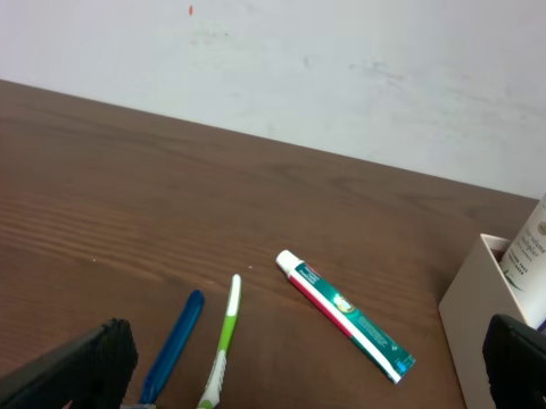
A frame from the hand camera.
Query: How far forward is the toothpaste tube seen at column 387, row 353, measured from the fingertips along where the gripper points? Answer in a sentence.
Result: The axial distance from the jaws to the toothpaste tube seen at column 387, row 353 is 136 millimeters.
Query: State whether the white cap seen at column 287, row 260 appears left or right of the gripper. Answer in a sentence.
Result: Measured against the claw, the white cap seen at column 287, row 260 lies left.
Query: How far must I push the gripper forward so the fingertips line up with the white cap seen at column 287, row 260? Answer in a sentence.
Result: Looking down the gripper's axis, the fingertips are behind the white cap seen at column 287, row 260 by 213 millimeters.
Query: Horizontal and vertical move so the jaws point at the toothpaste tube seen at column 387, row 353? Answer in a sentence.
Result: Getting the TCP in line with the toothpaste tube seen at column 387, row 353 takes 68 millimeters to the right and 158 millimeters down.
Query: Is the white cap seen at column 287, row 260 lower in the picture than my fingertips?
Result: No.
